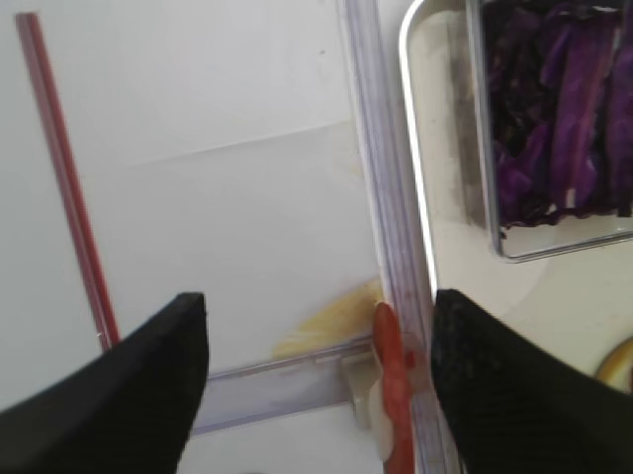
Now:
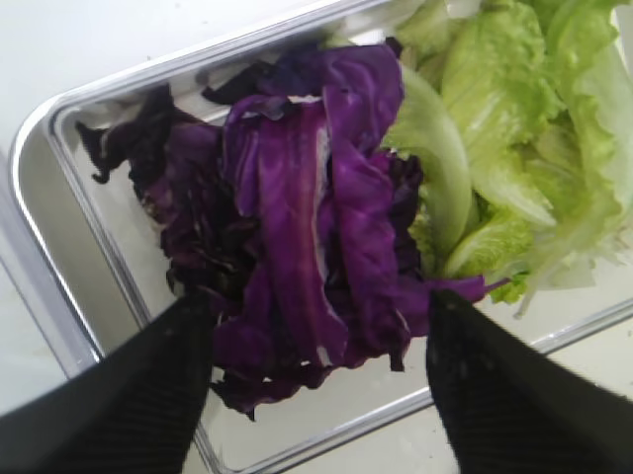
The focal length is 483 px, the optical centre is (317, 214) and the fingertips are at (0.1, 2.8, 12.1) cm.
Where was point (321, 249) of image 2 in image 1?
[595, 114]
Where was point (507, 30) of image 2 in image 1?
out of view
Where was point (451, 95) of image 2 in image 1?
out of view
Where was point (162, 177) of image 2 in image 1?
[493, 45]
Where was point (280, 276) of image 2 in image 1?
[561, 128]
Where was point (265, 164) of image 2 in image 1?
[573, 47]
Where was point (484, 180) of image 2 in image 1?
out of view
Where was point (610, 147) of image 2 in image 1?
out of view
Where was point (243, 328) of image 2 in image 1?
[513, 171]
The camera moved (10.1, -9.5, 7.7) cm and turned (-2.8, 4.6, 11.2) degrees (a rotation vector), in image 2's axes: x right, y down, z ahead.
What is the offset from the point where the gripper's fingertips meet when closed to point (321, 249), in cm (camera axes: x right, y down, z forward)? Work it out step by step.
In image 1: (595, 114)
Lens distortion: small
With the camera's turn undone = (595, 114) rotated by (2.8, -4.6, -11.2) degrees = (523, 46)
Parallax in y = 46 - 249 = -203 px
Pixels from centre = 46 - 214 = -168 px
Depth = (focal length * move down - pixels from centre * move ahead) / parallax = (483 * (-9.5) - (-168) * 7.7) / (-203) = (-4588.5 - (-1293.6)) / (-203) = -3294.9 / (-203) = 16.2 cm
Right of the camera = (x - centre x) * depth / focal length = (321 - 317) * 16.2 / 483 = 0.1 cm
Down from the camera = (y - centre y) * depth / focal length = (249 - 214) * 16.2 / 483 = 1.2 cm
From the fingertips = (right, down, depth) - fingertips = (0.1, 1.2, 16.2) - (0.1, 2.8, 12.1) = (0.0, -1.6, 4.1) cm
Between the fingers? no
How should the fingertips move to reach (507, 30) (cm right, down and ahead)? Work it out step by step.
In image 1: out of view, so can't triangulate
Depth ~ 14.6 cm
Right of the camera = (x - centre x) * depth / focal length = (507 - 317) * 14.6 / 483 = 5.7 cm
Down from the camera = (y - centre y) * depth / focal length = (30 - 214) * 14.6 / 483 = -5.6 cm
From the fingertips = (right, down, depth) - fingertips = (5.7, -5.6, 14.6) - (0.1, 2.8, 12.1) = (5.6, -8.4, 2.5) cm
Between the fingers? no
